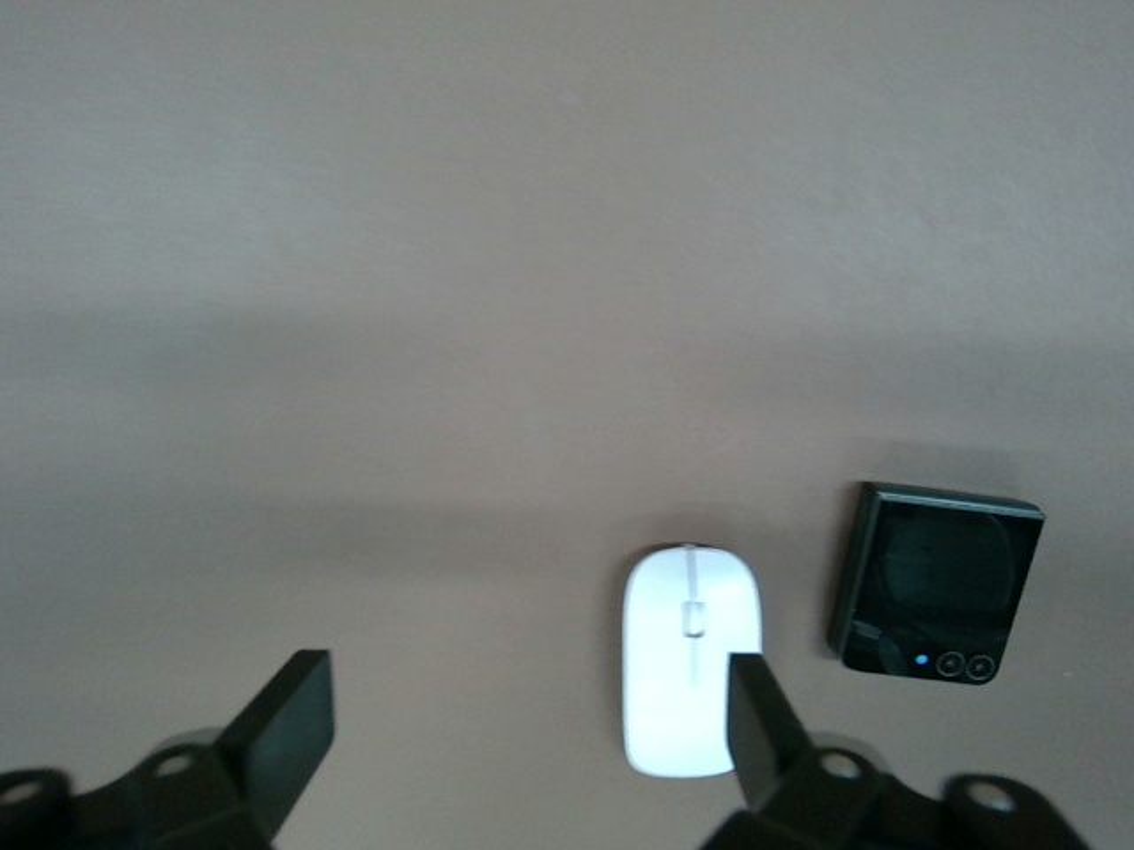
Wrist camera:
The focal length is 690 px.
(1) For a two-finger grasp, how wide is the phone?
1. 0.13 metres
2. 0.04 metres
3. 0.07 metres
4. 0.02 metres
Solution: 3
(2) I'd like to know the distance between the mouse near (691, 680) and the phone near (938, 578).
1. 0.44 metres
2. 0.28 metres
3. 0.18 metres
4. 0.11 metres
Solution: 4
